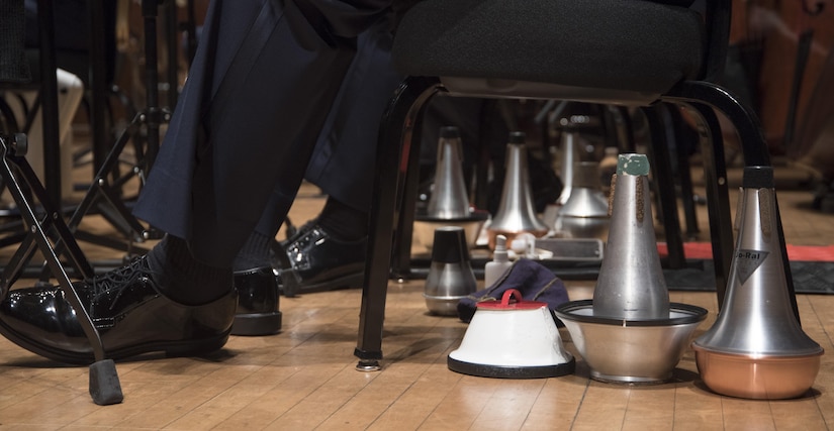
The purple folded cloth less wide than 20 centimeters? Yep
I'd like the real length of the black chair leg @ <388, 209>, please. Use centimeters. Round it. Approximately 37 centimeters
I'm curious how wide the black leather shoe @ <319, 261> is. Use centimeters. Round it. Approximately 12 centimeters
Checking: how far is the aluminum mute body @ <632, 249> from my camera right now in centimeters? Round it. Approximately 200 centimeters
